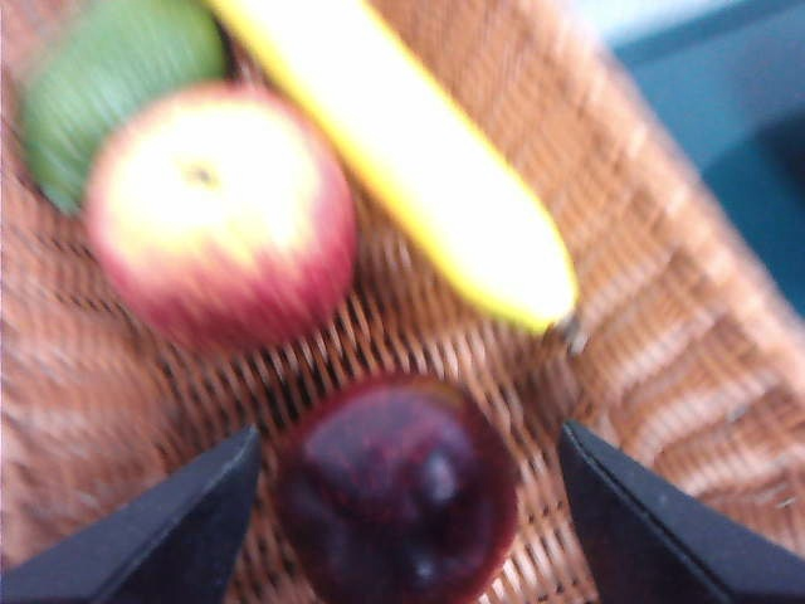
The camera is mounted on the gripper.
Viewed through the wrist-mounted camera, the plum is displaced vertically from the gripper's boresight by 1.2 centimeters down.
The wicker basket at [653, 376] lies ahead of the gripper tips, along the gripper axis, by 4.5 centimeters.
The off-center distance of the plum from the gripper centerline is 0.4 centimeters to the left.
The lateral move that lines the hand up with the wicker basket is 7.0 centimeters to the right.
